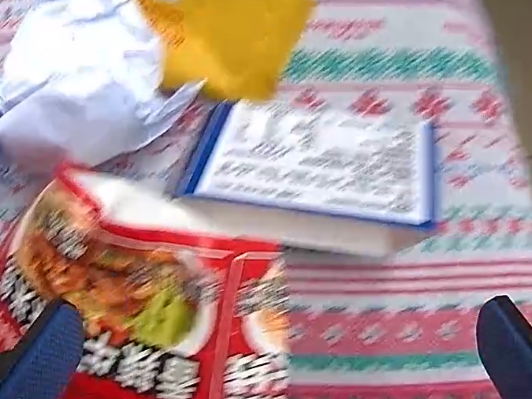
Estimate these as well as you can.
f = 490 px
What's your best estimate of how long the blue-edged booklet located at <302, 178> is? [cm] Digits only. 9.3
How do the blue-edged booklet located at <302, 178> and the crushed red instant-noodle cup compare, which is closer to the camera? crushed red instant-noodle cup
